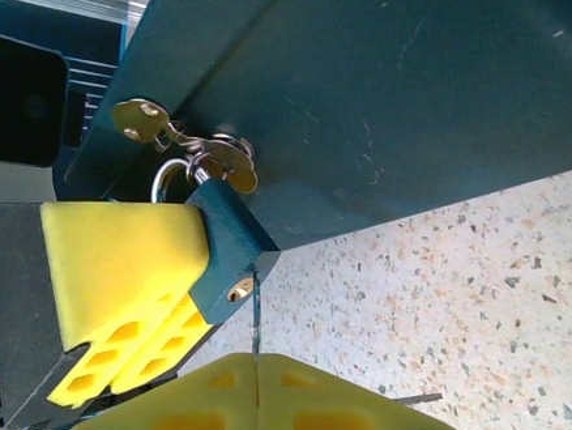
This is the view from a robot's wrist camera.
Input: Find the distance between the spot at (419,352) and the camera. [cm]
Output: 18
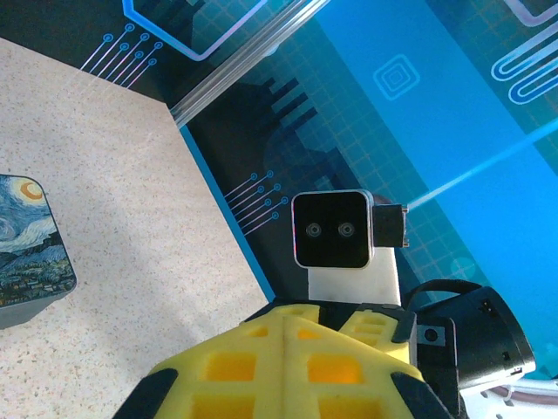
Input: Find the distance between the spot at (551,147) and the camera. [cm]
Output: 60
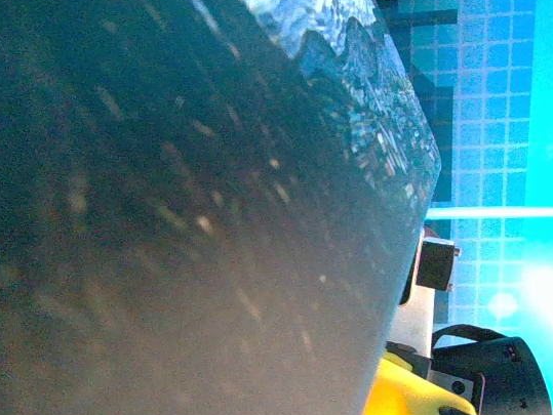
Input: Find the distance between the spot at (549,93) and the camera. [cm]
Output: 57
